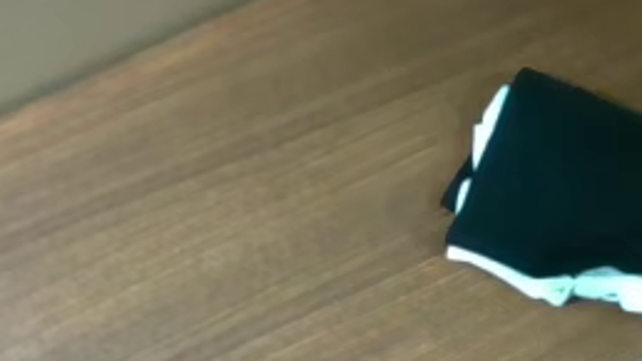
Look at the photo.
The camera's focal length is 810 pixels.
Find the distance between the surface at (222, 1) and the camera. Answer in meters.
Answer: About 0.627 m
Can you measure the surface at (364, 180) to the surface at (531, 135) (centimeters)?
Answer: About 11.6 cm
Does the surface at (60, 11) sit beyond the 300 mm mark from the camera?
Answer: Yes
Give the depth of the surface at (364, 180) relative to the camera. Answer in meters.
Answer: About 0.550 m
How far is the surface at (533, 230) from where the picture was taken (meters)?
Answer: About 0.489 m
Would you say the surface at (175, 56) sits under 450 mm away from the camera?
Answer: No
